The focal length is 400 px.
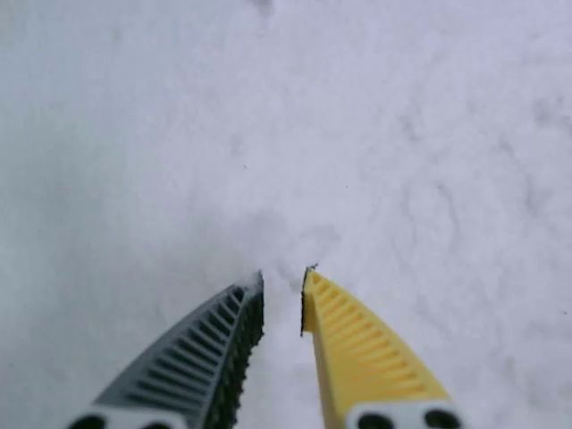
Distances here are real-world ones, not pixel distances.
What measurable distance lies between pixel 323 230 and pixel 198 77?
0.084 metres

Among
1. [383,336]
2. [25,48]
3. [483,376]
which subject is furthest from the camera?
[25,48]

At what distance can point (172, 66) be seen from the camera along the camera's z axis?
173mm

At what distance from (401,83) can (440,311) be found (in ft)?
0.291

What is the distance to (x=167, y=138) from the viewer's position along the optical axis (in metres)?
0.169

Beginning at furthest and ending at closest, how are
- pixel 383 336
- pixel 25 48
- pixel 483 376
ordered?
pixel 25 48
pixel 483 376
pixel 383 336

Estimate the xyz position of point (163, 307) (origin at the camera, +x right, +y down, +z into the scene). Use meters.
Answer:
(-0.048, 0.036, 0.158)

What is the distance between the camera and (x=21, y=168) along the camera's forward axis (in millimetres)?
175

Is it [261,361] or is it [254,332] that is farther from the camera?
[261,361]

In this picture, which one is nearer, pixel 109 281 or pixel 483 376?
pixel 483 376

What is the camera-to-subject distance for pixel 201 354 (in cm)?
9.4

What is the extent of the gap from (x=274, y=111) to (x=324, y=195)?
1.60 inches

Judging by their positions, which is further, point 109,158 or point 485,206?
point 109,158

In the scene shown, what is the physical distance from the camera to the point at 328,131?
0.161m

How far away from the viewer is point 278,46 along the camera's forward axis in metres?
0.169

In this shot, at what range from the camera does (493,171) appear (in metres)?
0.152

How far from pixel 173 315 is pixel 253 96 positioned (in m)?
0.094

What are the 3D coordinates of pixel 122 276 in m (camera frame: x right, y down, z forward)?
(-0.065, 0.025, 0.162)

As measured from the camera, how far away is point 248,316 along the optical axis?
0.112 meters

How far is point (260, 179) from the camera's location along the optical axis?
0.161 m

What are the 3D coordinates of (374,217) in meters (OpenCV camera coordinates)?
(0.034, 0.001, 0.154)

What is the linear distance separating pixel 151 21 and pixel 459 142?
140 millimetres

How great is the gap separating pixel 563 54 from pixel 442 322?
11.3 centimetres
